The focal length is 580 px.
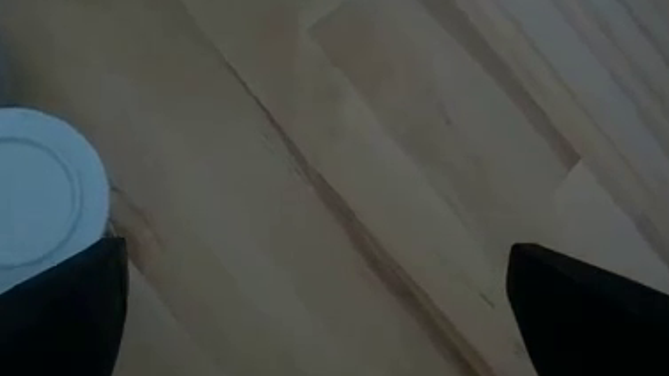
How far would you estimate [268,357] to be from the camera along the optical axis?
0.812 ft

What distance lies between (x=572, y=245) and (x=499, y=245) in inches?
1.90

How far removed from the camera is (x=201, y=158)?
0.255 m

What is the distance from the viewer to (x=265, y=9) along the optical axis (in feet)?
0.936

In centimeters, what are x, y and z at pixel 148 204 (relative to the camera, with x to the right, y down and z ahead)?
(-8.0, 0.7, 24.0)

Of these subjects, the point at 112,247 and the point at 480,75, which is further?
the point at 480,75

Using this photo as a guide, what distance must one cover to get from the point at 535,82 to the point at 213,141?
197mm

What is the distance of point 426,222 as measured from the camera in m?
0.295

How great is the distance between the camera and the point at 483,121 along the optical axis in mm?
325

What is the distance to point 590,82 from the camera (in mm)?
367

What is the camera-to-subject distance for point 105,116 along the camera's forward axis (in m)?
0.241

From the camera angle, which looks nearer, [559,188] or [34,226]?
[34,226]

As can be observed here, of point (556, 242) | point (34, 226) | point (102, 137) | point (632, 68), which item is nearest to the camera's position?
point (34, 226)

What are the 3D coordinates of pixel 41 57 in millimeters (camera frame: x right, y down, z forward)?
(-127, -56, 235)

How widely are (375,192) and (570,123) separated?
14.0 cm

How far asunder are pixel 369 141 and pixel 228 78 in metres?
0.077

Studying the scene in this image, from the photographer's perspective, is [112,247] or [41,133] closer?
[112,247]

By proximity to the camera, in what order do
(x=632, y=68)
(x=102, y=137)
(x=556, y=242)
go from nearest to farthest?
(x=102, y=137)
(x=556, y=242)
(x=632, y=68)

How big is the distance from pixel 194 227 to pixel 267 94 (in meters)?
0.074

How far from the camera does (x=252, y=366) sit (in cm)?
24.4

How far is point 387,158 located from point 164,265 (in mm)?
122

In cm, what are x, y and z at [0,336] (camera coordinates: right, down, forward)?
(-3.9, 1.7, 6.4)

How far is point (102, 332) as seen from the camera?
0.294ft
